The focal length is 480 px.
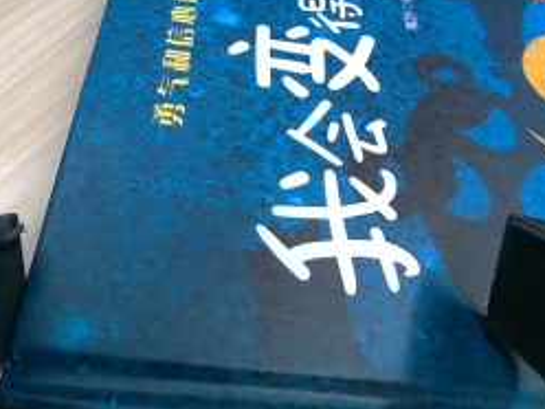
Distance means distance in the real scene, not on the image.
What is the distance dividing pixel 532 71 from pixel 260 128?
0.089 m

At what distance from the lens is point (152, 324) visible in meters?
0.080

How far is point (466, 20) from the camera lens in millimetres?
155

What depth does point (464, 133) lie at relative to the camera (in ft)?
0.396

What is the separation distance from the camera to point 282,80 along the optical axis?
4.65 inches

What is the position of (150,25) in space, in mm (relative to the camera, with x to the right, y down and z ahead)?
(-32, -47, 122)

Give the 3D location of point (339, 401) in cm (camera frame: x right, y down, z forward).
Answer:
(1.1, 3.3, 8.3)

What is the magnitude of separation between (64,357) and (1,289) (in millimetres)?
15

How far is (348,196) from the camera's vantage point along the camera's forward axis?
10.2 centimetres

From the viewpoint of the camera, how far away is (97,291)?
0.081 metres

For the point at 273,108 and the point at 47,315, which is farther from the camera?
the point at 273,108

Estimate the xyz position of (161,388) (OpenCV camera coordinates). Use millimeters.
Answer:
(-19, 31, 78)

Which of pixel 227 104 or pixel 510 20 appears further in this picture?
pixel 510 20

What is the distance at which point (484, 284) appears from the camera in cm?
9.8

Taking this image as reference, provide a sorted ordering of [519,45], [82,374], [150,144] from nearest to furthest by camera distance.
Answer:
1. [82,374]
2. [150,144]
3. [519,45]

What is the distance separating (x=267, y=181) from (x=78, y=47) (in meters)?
0.113

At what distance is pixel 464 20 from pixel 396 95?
0.169 ft

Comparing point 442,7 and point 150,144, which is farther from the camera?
point 442,7

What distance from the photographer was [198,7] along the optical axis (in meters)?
0.131

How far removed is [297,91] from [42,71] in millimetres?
100

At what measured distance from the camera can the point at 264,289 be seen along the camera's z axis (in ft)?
0.287

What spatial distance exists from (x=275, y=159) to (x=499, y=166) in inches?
2.08

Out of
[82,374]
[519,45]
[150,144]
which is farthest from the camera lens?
[519,45]
